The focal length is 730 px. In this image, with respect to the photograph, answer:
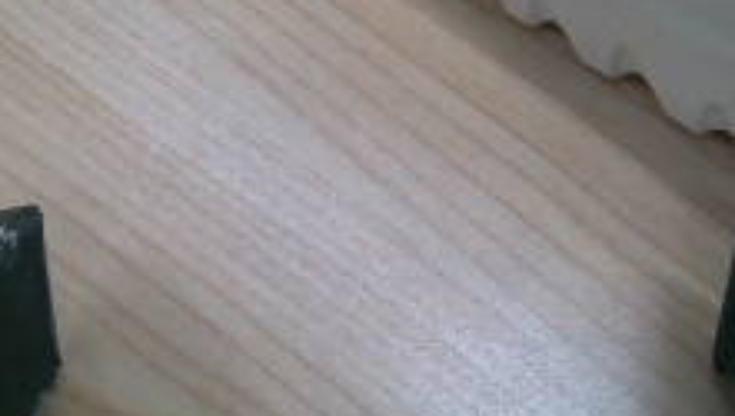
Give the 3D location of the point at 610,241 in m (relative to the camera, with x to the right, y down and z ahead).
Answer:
(0.036, 0.005, 0.111)

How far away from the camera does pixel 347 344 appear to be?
0.336 ft

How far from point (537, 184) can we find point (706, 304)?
29 mm

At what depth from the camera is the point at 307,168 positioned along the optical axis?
11.4 cm

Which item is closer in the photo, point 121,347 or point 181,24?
point 121,347

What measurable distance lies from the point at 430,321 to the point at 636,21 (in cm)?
5.5

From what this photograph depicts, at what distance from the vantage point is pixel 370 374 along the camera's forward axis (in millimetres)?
101

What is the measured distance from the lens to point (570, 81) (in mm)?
124

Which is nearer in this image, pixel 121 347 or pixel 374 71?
pixel 121 347

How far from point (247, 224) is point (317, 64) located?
32 millimetres

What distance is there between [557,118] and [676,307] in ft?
0.114

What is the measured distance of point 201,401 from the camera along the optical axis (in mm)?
98

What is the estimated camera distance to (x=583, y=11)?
0.117 m

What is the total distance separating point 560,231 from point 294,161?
42 mm

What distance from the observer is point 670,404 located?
10.1 centimetres

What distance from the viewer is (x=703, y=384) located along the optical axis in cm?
10.3

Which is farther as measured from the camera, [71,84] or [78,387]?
[71,84]

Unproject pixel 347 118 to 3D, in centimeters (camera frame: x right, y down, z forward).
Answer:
(-0.3, -1.5, 11.8)

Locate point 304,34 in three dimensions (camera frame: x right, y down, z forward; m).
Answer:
(-0.011, -0.030, 0.125)

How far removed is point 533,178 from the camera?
0.378ft

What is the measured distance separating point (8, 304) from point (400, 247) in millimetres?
55
